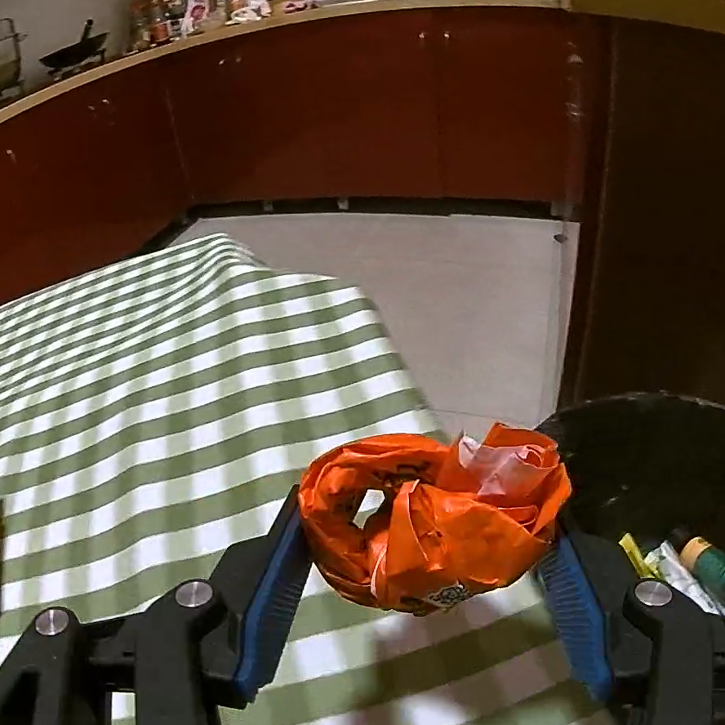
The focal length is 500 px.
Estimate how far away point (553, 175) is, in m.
1.522
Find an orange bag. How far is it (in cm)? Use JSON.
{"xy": [464, 522], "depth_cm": 9.4}
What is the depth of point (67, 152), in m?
1.139
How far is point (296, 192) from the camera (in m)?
1.740
